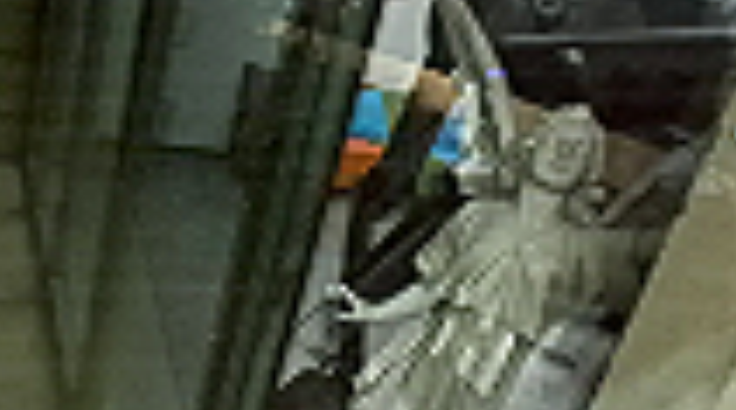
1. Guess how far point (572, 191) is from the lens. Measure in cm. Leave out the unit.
100.5
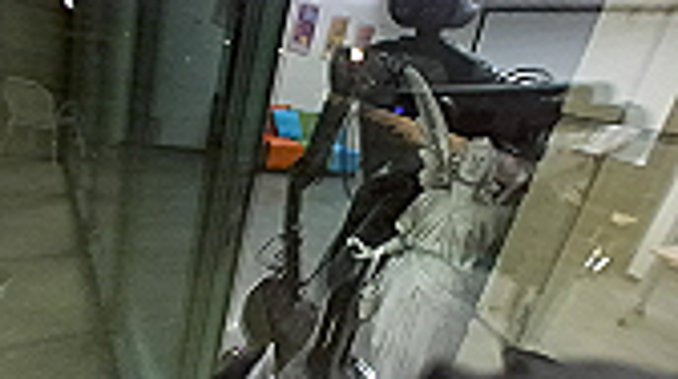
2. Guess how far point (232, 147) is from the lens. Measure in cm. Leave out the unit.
77.6
